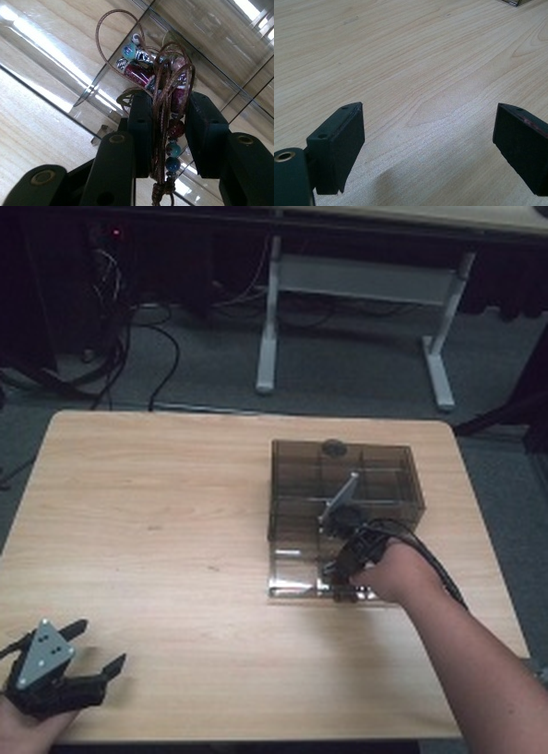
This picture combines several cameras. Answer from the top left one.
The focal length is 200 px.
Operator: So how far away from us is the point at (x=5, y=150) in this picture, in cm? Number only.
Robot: 14.0
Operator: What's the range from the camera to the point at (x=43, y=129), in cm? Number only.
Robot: 13.5
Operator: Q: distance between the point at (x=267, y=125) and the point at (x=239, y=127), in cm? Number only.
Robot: 1.9
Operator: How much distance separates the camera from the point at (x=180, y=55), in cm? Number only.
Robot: 8.6
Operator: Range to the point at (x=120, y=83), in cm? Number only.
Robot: 12.5
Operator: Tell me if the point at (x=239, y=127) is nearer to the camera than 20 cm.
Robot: Yep
